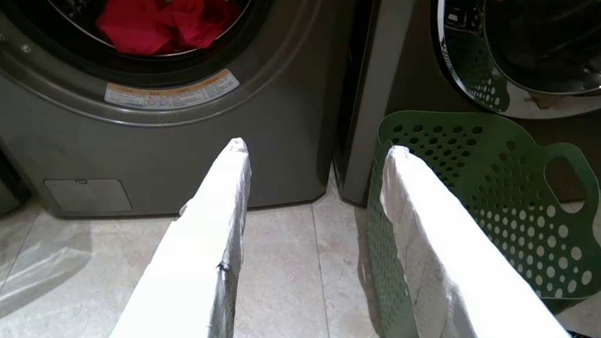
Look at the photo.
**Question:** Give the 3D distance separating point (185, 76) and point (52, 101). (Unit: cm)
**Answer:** I get 22.7 centimeters.

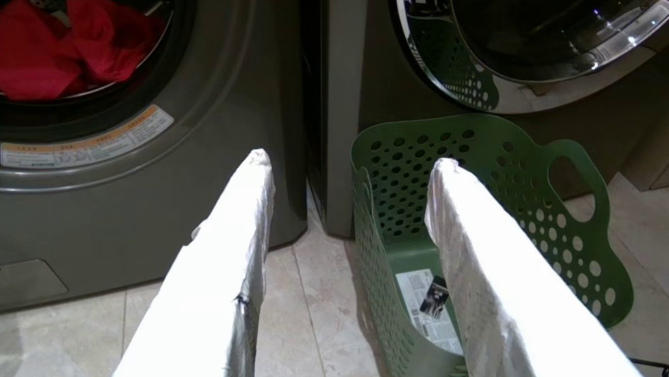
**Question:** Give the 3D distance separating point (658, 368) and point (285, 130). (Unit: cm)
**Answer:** I get 73.2 centimeters.

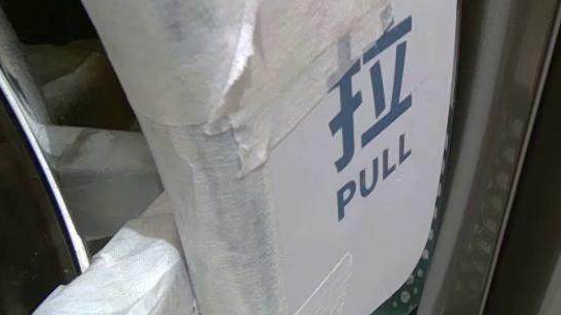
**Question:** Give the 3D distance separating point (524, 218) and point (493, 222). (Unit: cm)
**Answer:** I get 1.3 centimeters.

